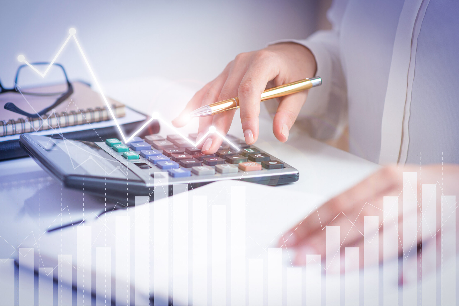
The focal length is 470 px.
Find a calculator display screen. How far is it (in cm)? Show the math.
Pixel: (82, 159)
Edge pixels: (34, 139), (140, 180)
Apparent span = √((140 - 34)² + (180 - 139)²) = 114 px
Physical span ≈ 8.9 cm
Depth = focal length · physical span / apparent span = 470 · 8.9 / 114 = 36.7 cm
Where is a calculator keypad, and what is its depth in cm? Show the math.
Pixel: (192, 156)
Edge pixels: (105, 142), (283, 164)
Apparent span = √((283 - 105)² + (164 - 142)²) = 179 px
Physical span ≈ 15.0 cm
Depth = focal length · physical span / apparent span = 470 · 15.0 / 179 = 39.4 cm
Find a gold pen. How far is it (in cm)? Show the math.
Pixel: (264, 96)
Edge pixels: (189, 115), (321, 80)
Apparent span = √((321 - 189)² + (115 - 80)²) = 137 px
Physical span ≈ 13.1 cm
Depth = focal length · physical span / apparent span = 470 · 13.1 / 137 = 44.9 cm
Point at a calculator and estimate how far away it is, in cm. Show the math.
Pixel: (150, 163)
Edge pixels: (26, 152), (297, 170)
Apparent span = √((297 - 26)² + (170 - 152)²) = 272 px
Physical span ≈ 21.7 cm
Depth = focal length · physical span / apparent span = 470 · 21.7 / 272 = 37.5 cm
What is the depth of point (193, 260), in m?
0.307
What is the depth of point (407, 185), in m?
0.377
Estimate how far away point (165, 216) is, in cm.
34.1
